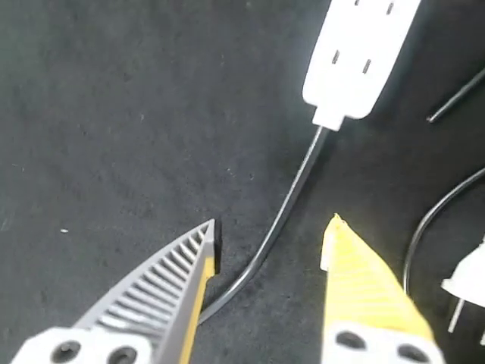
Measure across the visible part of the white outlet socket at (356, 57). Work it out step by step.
True span ≈ 2.9 cm
Opposite edges: (316, 43), (391, 70)
Span in pixels = sqrt((391 - 316)^2 + (70 - 43)^2) = 80 px
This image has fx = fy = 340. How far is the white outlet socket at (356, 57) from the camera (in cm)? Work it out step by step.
Distance = focal length * true span / span in pixels = 340 * 2.9 / 80 = 12.3 cm
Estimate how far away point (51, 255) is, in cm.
19.1
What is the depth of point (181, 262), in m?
0.10
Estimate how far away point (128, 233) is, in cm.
18.0
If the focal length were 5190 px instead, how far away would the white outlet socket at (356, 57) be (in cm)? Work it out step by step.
Distance = focal length * true span / span in pixels = 5190 * 2.9 / 80 = 188.1 cm
